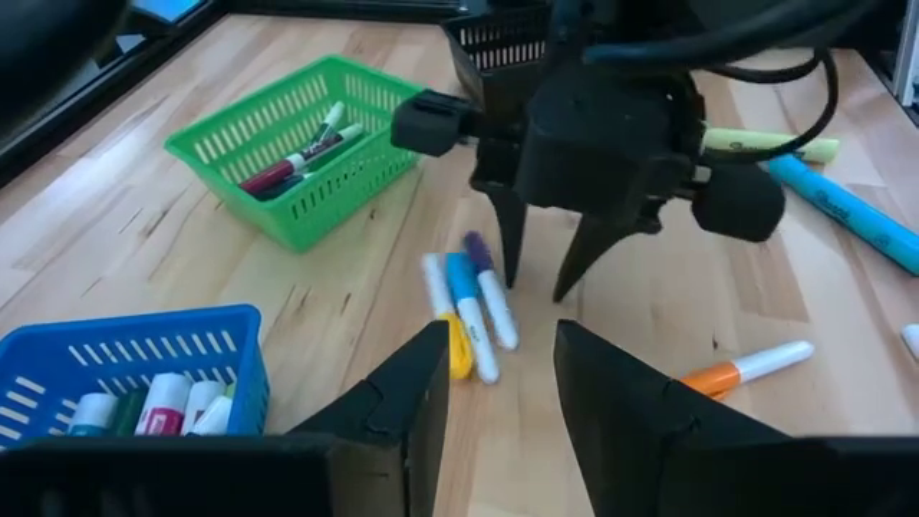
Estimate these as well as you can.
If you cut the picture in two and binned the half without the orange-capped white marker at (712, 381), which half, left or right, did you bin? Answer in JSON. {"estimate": "left"}
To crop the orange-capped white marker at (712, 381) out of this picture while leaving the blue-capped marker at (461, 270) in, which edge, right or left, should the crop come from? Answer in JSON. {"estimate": "right"}
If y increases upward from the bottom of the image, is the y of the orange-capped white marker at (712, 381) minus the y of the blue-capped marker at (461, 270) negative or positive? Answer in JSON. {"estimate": "negative"}
